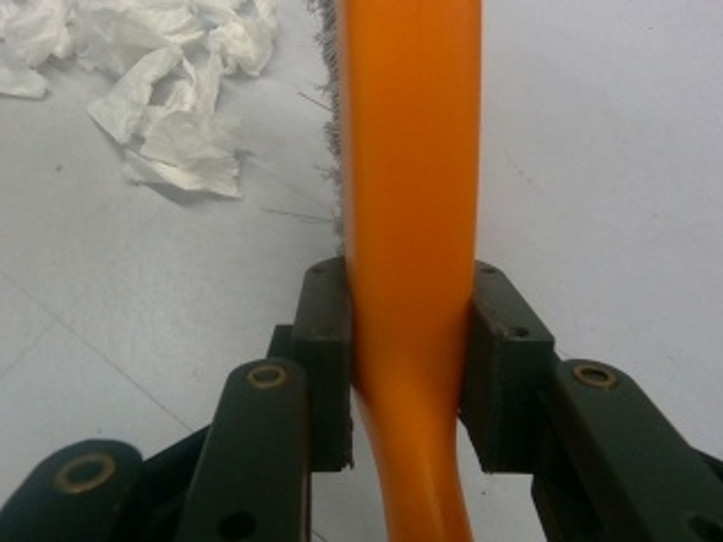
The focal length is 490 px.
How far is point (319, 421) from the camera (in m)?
0.078
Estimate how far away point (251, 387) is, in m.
0.069
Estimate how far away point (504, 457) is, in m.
0.079
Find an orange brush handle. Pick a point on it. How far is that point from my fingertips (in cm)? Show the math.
Where the fingertips would meet: at (394, 299), depth ≈ 11.2 cm
Orange brush handle: at (407, 50), depth ≈ 7.7 cm
Ahead = object depth - fingertip depth = 7.7 - 11.2 = -3.5 cm
Right of the fingertips ≈ -0.1 cm
Down from the fingertips ≈ -4.1 cm
Straight-line distance = sqrt(ahead^2 + right^2 + down^2) = sqrt((-3.5)^2 + (-0.1)^2 + (-4.1)^2) = 5.4 cm
